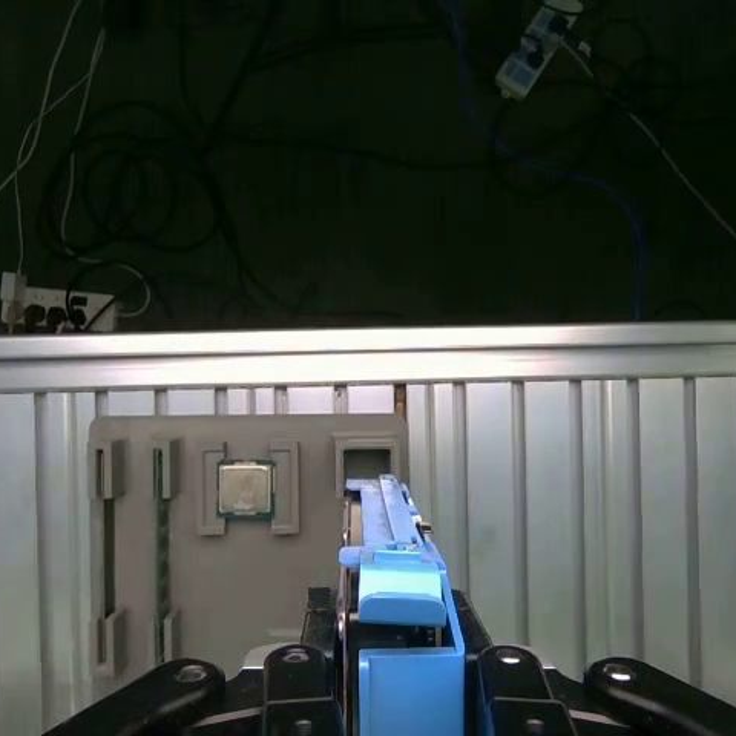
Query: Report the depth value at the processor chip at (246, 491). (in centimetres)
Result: 38.4
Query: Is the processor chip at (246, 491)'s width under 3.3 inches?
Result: Yes.
